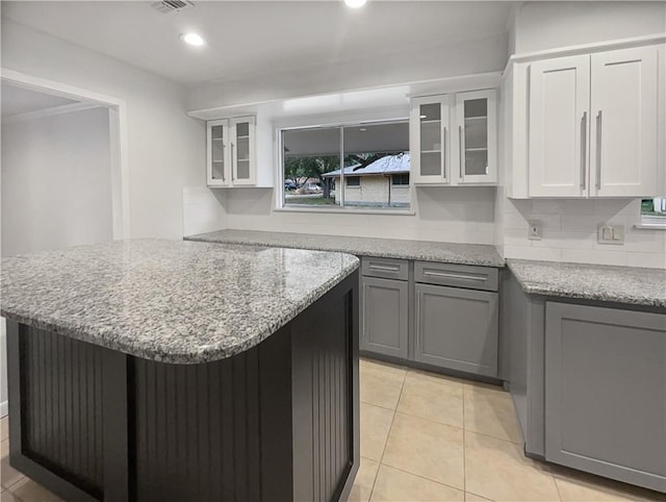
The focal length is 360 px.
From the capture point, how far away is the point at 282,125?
12.9 feet

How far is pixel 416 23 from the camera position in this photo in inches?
93.8

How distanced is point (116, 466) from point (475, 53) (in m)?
3.04

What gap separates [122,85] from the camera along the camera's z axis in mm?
3014

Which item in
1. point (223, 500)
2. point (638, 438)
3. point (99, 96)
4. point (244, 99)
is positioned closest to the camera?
point (223, 500)

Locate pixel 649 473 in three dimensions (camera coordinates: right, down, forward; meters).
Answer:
(1.37, 0.96, 1.57)

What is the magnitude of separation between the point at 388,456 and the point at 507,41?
273 cm

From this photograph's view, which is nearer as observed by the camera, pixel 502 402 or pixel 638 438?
pixel 638 438

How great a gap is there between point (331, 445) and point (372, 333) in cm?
155

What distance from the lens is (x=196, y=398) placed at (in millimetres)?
1066

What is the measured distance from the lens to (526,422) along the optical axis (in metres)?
1.81

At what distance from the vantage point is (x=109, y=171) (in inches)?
159

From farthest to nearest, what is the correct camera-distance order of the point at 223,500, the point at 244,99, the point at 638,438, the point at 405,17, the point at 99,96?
the point at 244,99 → the point at 99,96 → the point at 405,17 → the point at 638,438 → the point at 223,500

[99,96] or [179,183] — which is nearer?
[99,96]

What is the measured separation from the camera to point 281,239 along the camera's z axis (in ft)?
11.4

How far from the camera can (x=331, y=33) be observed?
99.5 inches

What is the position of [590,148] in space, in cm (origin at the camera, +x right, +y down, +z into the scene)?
(139, -55, 196)

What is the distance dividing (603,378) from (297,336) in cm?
147

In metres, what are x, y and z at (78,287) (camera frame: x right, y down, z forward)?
(-0.80, 0.12, 1.15)

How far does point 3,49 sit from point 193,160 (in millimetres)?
1620

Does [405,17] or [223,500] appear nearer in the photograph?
[223,500]

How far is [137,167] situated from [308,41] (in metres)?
1.79

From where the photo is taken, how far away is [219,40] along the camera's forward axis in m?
2.63
